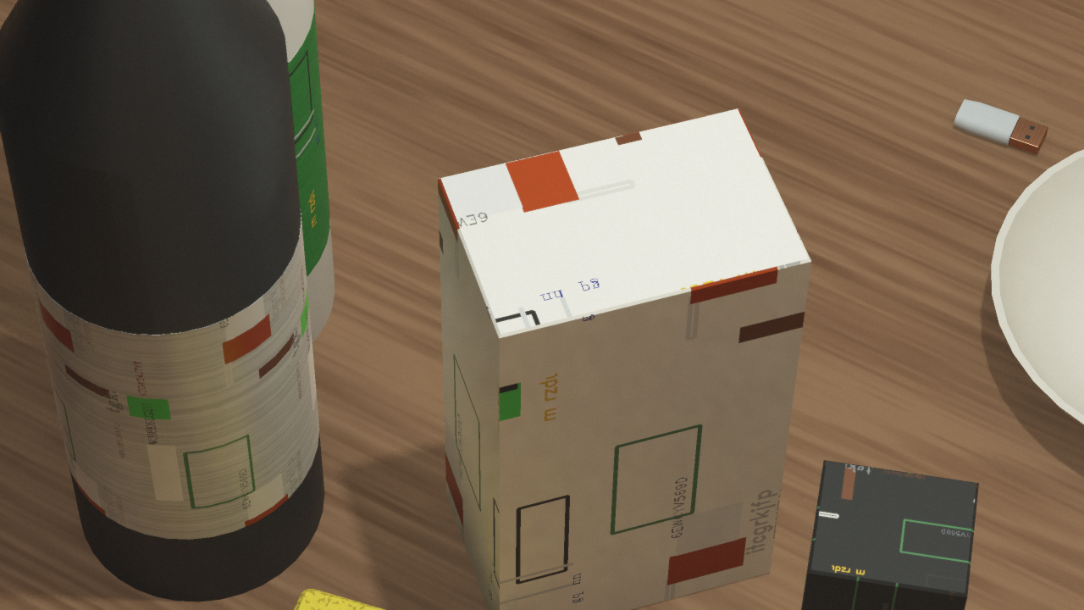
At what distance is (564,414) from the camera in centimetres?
92.3

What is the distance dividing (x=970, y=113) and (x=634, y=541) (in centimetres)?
26.8

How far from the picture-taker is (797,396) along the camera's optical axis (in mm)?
1087

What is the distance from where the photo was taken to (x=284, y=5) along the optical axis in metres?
0.96

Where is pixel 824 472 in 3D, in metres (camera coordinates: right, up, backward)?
(0.081, -0.048, -0.846)

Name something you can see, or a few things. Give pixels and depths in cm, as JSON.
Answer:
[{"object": "plug", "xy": [1000, 126], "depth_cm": 115.9}]

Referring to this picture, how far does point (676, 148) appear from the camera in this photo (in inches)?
36.45

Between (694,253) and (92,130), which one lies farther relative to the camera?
(694,253)

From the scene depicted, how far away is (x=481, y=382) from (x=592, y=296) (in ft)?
0.19

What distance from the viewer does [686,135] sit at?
929 mm

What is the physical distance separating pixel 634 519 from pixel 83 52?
26.3 centimetres

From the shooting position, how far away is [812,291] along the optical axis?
1117 millimetres

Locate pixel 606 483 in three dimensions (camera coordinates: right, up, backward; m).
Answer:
(0.021, -0.058, -0.961)

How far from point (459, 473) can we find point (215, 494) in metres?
0.09

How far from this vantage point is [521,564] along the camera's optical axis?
98.4 centimetres

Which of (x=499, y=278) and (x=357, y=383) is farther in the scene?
(x=357, y=383)

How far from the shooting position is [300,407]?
984 millimetres
